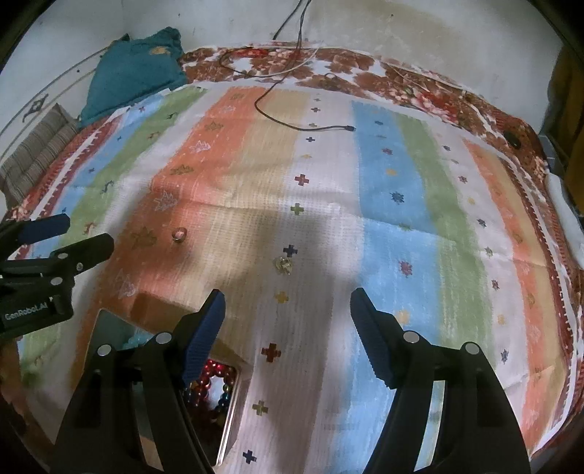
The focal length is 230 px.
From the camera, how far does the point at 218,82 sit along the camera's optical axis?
0.51 metres

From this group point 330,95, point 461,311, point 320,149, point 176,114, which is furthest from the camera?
point 330,95

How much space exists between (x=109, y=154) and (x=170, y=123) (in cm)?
15.9

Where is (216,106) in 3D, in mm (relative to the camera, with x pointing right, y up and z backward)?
(-168, 297, -421)

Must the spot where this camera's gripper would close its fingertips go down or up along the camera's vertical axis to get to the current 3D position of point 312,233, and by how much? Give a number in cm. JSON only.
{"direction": "up", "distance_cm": 4.2}

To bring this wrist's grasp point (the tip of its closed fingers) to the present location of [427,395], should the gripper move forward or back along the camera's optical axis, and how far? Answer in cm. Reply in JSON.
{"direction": "back", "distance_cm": 8.4}

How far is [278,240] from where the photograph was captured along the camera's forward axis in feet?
0.84

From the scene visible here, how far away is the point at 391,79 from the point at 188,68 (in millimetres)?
692

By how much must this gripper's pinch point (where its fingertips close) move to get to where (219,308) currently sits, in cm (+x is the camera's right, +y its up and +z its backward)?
(-3.8, 0.1, 2.2)

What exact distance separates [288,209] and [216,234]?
9.3 cm

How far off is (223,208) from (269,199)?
6.0 cm

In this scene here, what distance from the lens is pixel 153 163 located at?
0.32m

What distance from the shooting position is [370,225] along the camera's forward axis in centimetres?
25.9

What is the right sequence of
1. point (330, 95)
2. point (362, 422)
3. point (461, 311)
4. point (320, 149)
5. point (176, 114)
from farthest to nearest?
point (330, 95) → point (176, 114) → point (320, 149) → point (461, 311) → point (362, 422)

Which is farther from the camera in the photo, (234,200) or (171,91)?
(171,91)

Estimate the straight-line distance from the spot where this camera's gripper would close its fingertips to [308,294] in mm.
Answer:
98

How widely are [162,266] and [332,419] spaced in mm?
242

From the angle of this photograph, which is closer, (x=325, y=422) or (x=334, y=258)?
(x=325, y=422)

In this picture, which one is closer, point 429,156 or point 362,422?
point 362,422

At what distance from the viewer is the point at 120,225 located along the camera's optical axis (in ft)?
0.82

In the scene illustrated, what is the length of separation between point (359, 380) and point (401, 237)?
0.568 feet

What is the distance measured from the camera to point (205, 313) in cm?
9.3

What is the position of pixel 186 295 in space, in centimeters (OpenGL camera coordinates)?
(-11.2, -6.1, -21.6)

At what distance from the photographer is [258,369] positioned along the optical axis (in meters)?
0.18

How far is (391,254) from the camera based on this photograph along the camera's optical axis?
24.6 cm

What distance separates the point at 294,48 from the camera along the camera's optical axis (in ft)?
2.00

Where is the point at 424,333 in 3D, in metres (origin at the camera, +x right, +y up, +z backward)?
(0.148, -0.105, -0.202)
